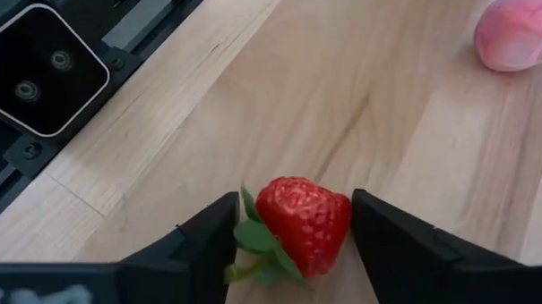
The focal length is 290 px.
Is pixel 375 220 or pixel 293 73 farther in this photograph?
pixel 293 73

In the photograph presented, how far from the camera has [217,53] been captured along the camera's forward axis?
5.95 inches

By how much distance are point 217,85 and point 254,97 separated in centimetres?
2.1

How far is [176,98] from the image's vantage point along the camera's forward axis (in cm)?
14.1

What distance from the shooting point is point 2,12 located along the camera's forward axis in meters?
0.099

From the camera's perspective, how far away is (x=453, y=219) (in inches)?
4.12

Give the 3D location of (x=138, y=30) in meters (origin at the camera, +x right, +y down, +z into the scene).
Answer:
(-0.076, -0.070, 0.164)

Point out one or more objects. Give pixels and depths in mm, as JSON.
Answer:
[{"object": "red strawberry", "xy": [305, 224], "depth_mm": 84}]

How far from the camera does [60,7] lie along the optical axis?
112 millimetres

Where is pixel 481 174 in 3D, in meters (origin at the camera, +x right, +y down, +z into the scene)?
(0.080, 0.009, 0.111)

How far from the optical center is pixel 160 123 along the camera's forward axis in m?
0.135

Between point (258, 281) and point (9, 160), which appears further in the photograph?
point (9, 160)

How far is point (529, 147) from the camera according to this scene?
11.4cm

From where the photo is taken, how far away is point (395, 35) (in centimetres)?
14.5

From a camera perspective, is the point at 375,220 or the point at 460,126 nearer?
the point at 375,220

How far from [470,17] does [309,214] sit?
0.449ft

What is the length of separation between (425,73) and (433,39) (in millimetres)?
22

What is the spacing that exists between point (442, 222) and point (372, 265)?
0.118 ft
